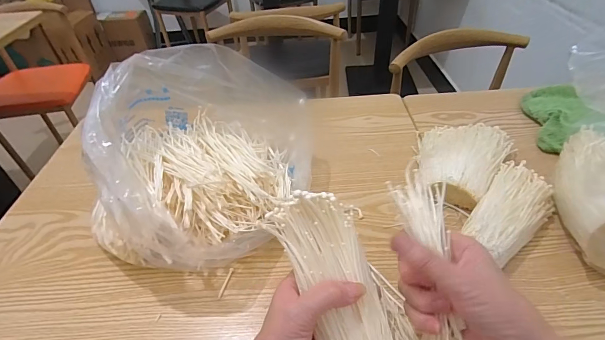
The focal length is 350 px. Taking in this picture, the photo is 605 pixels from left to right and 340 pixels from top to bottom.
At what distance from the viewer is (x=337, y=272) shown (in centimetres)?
28.1

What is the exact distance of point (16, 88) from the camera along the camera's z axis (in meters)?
1.537

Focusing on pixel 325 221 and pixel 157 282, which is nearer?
pixel 325 221

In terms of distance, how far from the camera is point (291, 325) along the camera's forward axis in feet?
0.810

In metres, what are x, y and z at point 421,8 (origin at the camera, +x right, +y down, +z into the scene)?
(0.731, -0.996, 2.144)

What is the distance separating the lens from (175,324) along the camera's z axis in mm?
351

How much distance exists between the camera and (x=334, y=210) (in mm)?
292

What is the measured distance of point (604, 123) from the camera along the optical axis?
412 mm

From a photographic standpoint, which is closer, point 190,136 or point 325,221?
point 325,221

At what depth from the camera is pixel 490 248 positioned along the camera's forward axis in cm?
34.5

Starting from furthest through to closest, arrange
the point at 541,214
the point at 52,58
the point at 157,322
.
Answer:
1. the point at 52,58
2. the point at 541,214
3. the point at 157,322

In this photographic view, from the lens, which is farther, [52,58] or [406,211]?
[52,58]

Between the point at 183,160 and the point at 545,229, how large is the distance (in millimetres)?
426

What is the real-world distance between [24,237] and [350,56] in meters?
2.291

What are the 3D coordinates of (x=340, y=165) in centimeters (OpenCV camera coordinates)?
(5.7, -0.7, 51.4)

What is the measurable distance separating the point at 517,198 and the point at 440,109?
10.10 inches

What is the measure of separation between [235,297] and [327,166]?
226 millimetres

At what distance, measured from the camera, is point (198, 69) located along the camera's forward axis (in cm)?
43.2

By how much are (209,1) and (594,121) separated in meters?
2.088

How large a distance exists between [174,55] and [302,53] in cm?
148.2

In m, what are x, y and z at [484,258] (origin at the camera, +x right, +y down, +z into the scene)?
(0.138, 0.067, 0.263)

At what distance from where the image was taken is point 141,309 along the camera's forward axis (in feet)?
1.186

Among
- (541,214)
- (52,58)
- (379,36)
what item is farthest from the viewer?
(52,58)
